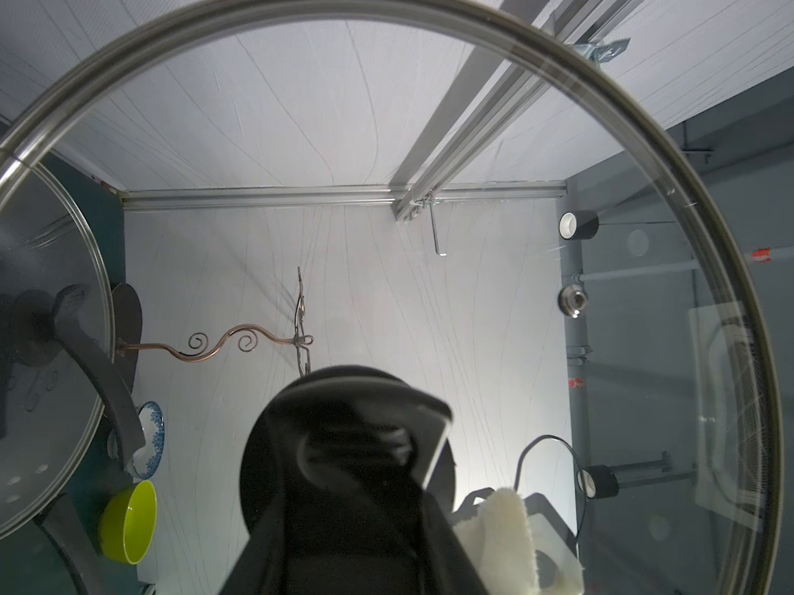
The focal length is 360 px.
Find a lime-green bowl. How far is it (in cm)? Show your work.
Pixel: (129, 513)
Edge pixels: (101, 516), (155, 524)
Size in the image = sqrt((155 - 101)**2 + (524 - 516)**2) = 55 px
Physical size ~ 9.2 cm
Depth = focal length * physical size / size in the image = 360 * 9.2 / 55 = 60.2 cm
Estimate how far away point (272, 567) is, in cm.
7.2
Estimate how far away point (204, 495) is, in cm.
70.7
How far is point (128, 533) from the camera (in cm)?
56.6
